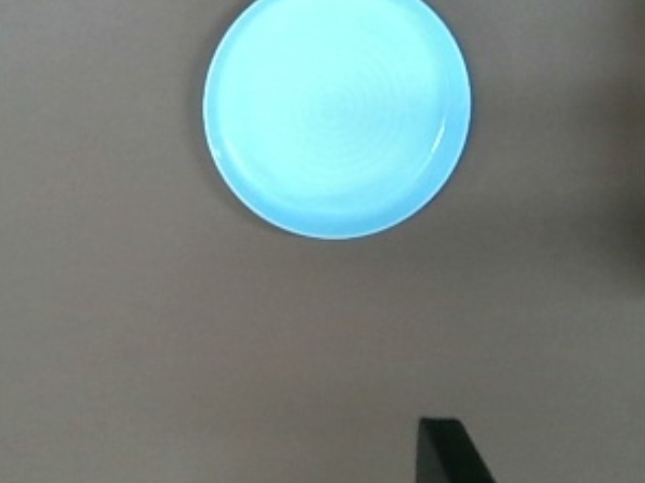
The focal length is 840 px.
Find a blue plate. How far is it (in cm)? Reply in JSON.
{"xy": [337, 104], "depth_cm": 59.7}
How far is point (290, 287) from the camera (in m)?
0.619
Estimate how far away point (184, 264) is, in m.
0.617
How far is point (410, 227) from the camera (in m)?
0.613
